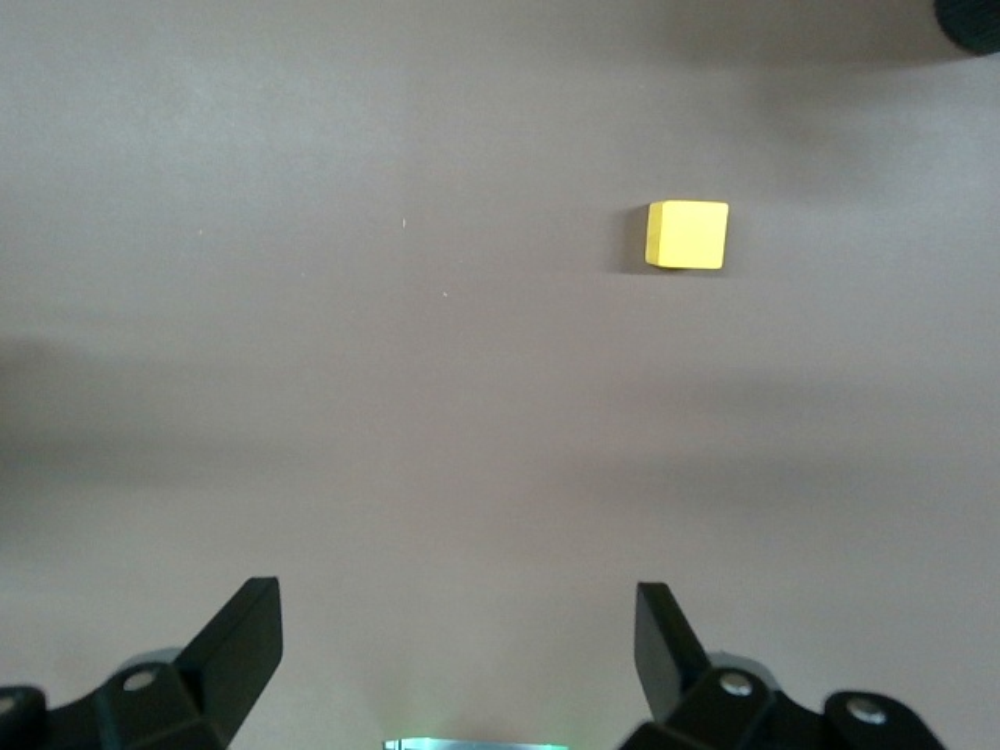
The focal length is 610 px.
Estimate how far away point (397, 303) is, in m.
0.523
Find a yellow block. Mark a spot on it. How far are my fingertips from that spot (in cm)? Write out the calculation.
Where the fingertips would meet: at (464, 597), depth ≈ 16.4 cm
Yellow block: at (685, 233), depth ≈ 45.5 cm
Forward = object depth − fingertip depth = 45.5 − 16.4 = 29.1 cm
Right of the fingertips ≈ 14.8 cm
Down from the fingertips ≈ -16.8 cm
Total distance = √(forward² + right² + down²) = √(29.1² + 14.8² + (-16.8)²) = 36.7 cm
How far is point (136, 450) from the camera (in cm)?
55.9
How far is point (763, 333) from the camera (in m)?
0.527
